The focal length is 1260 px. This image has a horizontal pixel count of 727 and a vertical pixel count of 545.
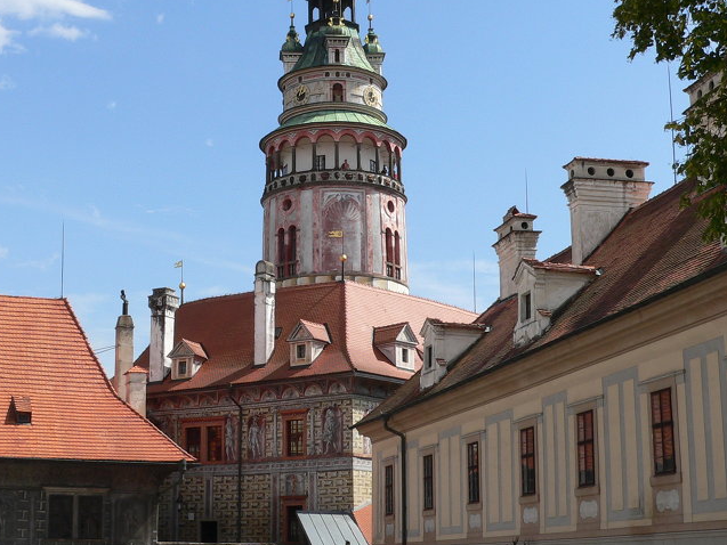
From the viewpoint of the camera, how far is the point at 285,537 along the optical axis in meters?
45.3

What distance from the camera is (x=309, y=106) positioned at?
63117 millimetres

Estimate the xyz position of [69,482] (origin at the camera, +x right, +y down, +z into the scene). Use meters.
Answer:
(-8.13, 5.82, 34.32)

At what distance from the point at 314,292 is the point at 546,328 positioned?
25860mm

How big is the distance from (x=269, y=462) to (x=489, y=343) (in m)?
17.2

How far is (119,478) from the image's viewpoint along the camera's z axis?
35.0 meters

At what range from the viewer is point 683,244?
22220 millimetres

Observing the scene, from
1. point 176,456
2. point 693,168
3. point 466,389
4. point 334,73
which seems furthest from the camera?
point 334,73

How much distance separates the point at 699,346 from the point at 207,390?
30.5m

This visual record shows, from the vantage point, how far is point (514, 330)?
28887mm

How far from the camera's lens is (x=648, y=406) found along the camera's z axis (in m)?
21.4

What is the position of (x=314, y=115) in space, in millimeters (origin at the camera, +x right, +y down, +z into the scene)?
(-2434, -7759, 62134)

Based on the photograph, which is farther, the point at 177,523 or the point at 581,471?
the point at 177,523

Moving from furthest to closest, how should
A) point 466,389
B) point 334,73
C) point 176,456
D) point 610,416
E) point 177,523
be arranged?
point 334,73 → point 177,523 → point 176,456 → point 466,389 → point 610,416

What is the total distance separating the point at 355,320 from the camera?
49.0m

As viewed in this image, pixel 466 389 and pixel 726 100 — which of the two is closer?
pixel 726 100

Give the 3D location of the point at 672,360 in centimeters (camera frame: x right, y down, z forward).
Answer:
(499, 143, 2070)

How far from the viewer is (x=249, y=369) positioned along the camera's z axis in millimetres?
48175

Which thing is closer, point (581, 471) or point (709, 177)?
point (709, 177)

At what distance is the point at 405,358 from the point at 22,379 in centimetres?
1629

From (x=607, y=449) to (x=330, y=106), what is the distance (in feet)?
137

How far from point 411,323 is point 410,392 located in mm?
16664

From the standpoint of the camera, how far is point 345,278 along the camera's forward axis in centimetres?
5916
